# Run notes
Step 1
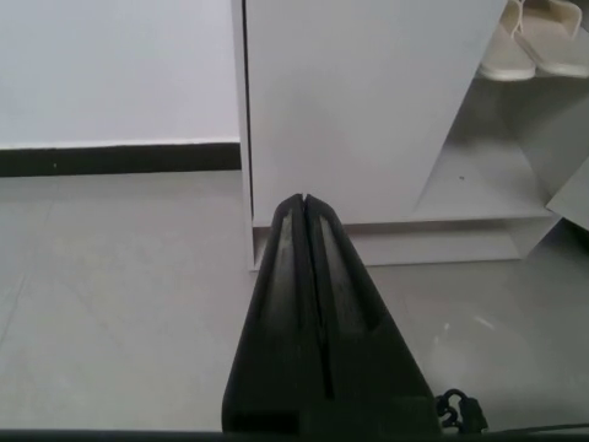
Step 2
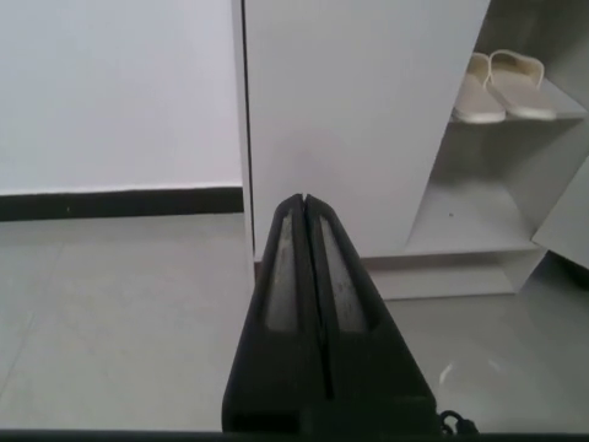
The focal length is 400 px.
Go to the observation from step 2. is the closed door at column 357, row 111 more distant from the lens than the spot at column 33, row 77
No
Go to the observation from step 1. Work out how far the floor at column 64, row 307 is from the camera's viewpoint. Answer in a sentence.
The distance from the camera to the floor at column 64, row 307 is 602 millimetres.
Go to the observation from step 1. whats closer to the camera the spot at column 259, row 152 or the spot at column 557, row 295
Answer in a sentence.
Between the spot at column 259, row 152 and the spot at column 557, row 295, the lens is nearest to the spot at column 259, row 152.
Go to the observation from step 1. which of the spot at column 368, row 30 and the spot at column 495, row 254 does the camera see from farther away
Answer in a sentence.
Between the spot at column 368, row 30 and the spot at column 495, row 254, the one lying at greater depth is the spot at column 495, row 254.
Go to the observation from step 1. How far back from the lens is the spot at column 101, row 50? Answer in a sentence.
The distance from the camera to the spot at column 101, row 50 is 589 millimetres.
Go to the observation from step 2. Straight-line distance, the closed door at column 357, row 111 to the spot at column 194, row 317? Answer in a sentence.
Measured point to point, the closed door at column 357, row 111 and the spot at column 194, row 317 are 432 millimetres apart.
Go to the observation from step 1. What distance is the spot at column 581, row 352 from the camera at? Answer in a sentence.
The distance between the lens and the spot at column 581, row 352 is 629 millimetres.
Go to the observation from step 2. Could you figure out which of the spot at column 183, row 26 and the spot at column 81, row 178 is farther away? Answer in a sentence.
As for the spot at column 183, row 26 and the spot at column 81, row 178, the farther away is the spot at column 81, row 178.
